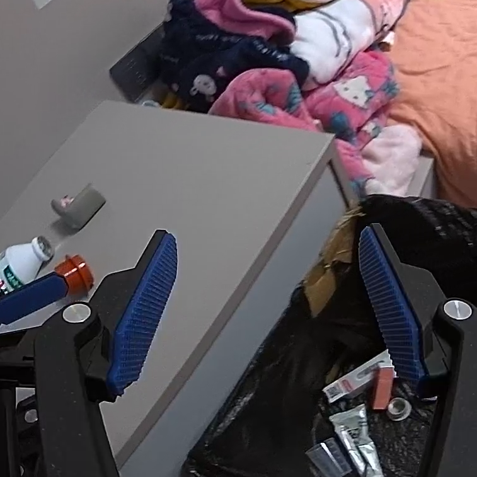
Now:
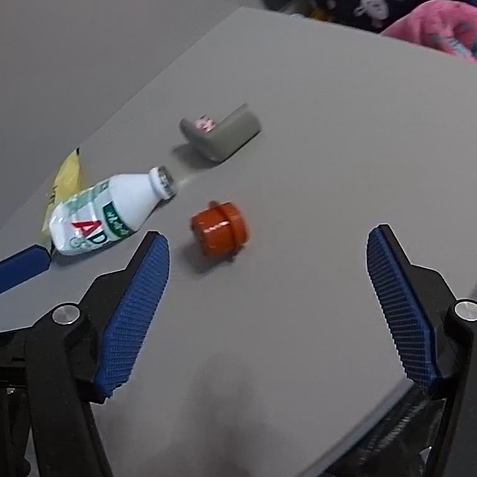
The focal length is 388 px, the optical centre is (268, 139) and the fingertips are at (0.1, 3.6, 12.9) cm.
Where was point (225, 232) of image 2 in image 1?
[76, 276]
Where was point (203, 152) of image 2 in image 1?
[67, 222]
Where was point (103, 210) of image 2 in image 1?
[4, 272]
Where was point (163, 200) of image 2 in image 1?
[44, 261]
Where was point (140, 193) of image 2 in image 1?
[28, 257]
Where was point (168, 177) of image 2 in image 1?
[45, 243]
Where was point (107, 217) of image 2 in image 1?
[7, 277]
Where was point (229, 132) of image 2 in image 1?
[81, 205]
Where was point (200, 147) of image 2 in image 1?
[65, 219]
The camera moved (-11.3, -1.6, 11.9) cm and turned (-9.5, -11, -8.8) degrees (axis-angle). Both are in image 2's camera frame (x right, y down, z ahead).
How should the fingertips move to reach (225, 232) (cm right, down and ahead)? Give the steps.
In image 1: (76, 276)
Lens distortion: too large to triangulate
Depth ≈ 27.5 cm
Right of the camera ≈ -3.1 cm
Down from the camera ≈ 6.8 cm
From the fingertips = (right, down, depth) − fingertips = (-3.1, 6.8, 27.5) − (0.1, 3.6, 12.9) = (-3.2, 3.2, 14.6) cm
Between the fingers? no
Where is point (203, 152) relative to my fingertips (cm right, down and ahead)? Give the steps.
In image 1: (67, 222)
Lens distortion: too large to triangulate
Depth ≈ 37.2 cm
Right of the camera = (x − centre x) × depth ÷ focal length = (203 − 268) × 37.2 ÷ 388 = -6.2 cm
Down from the camera = (y − centre y) × depth ÷ focal length = (152 − 139) × 37.2 ÷ 388 = 1.2 cm
From the fingertips = (right, down, depth) − fingertips = (-6.2, 1.2, 37.2) − (0.1, 3.6, 12.9) = (-6.3, -2.4, 24.3) cm
Between the fingers? no
